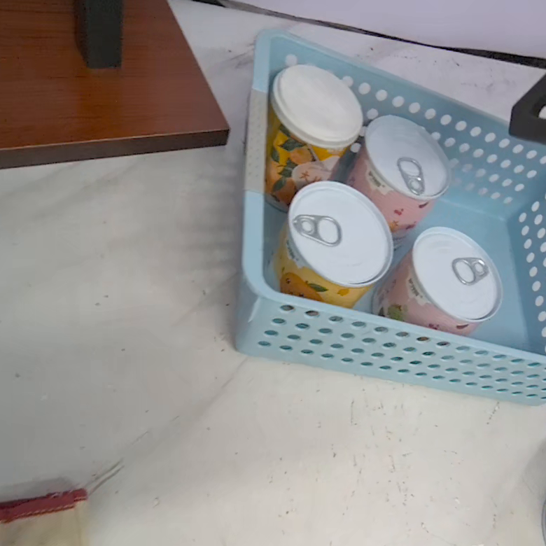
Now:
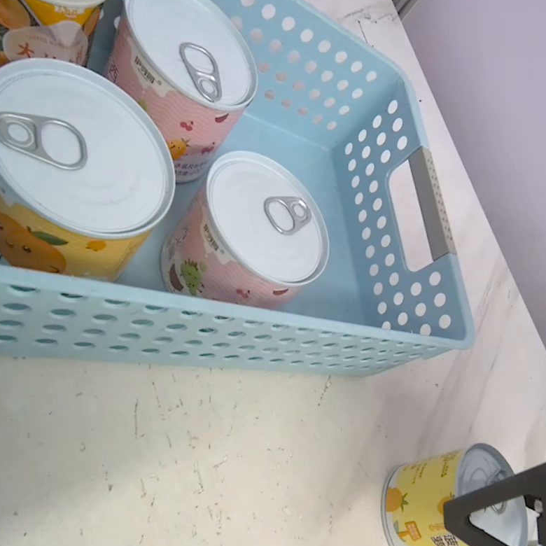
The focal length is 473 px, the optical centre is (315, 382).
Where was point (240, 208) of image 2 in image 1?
[435, 266]
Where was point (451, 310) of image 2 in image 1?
out of view
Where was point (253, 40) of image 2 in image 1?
[448, 147]
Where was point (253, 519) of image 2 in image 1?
[430, 500]
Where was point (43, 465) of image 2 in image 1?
[296, 432]
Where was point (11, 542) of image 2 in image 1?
[278, 476]
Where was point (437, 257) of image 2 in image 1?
out of view
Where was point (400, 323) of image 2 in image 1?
out of view
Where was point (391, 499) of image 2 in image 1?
out of view
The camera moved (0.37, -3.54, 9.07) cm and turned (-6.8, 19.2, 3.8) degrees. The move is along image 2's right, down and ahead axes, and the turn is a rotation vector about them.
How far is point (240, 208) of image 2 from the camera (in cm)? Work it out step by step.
In image 1: (435, 266)
Lens distortion: small, but non-square pixels can throw off triangulation
Depth ≈ 23.9 cm
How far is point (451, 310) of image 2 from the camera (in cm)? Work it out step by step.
In image 1: out of view, so can't triangulate
Depth ≈ 31.3 cm
